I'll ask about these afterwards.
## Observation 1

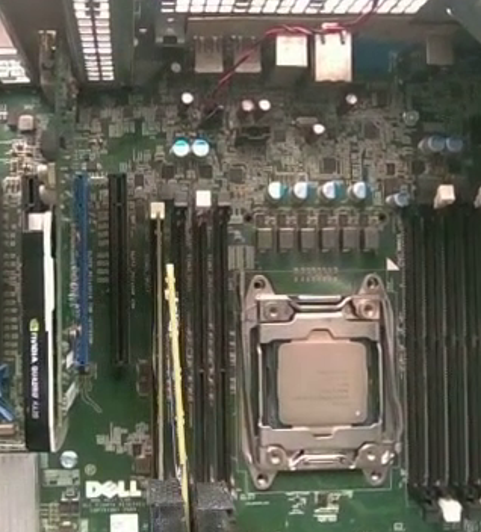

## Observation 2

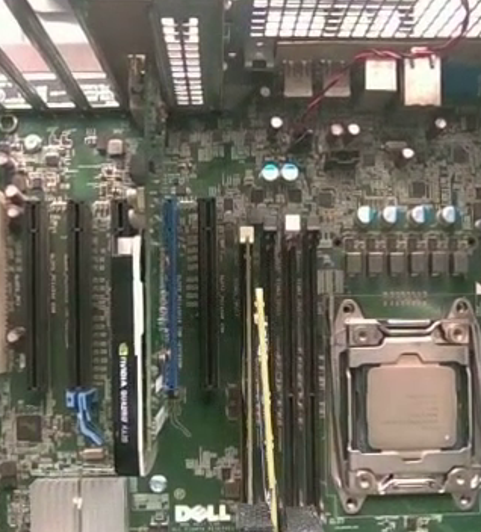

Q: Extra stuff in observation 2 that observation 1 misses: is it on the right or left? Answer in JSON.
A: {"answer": "left"}
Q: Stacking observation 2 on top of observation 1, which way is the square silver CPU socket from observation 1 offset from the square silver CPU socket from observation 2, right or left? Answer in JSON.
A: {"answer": "left"}
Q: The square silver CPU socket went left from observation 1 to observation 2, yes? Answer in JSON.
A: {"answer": "no"}
